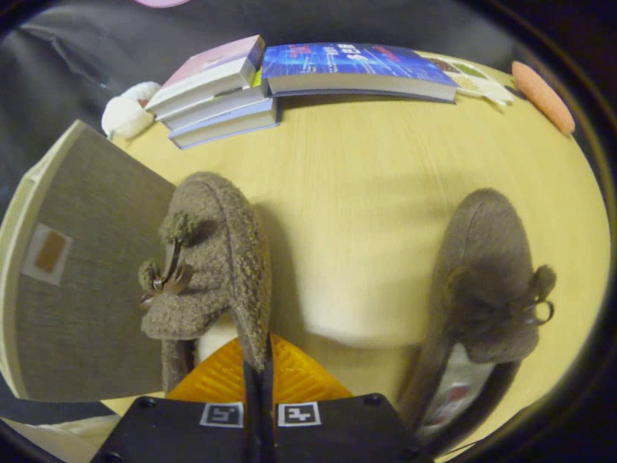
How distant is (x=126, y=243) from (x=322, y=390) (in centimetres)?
20.9

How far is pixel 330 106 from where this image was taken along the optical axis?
0.30 metres

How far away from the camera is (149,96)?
37.1cm

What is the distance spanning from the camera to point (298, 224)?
0.753 feet

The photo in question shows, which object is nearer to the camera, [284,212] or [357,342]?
[357,342]

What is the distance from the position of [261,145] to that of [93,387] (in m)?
0.35

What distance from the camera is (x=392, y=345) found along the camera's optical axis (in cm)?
16.5

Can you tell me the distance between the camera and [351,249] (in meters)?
0.21

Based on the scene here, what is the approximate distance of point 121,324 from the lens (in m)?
0.15

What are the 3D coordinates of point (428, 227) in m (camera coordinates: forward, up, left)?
(0.202, 0.006, -0.109)

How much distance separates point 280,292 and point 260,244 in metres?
0.08

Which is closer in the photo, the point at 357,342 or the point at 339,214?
the point at 357,342

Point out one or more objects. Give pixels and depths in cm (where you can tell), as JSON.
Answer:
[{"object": "box", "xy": [91, 289], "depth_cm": 12.9}, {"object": "flat blue book", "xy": [353, 68]}, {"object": "wooden table", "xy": [360, 184], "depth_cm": 23.6}, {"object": "fuzzy brown shoe", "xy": [211, 251]}]

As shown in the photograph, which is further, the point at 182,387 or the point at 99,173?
the point at 99,173

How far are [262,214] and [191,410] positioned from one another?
0.689 ft

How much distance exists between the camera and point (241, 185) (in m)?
0.27

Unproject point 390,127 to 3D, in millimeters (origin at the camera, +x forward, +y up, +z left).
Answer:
(264, 144, -106)

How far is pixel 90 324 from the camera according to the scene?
11.8 cm
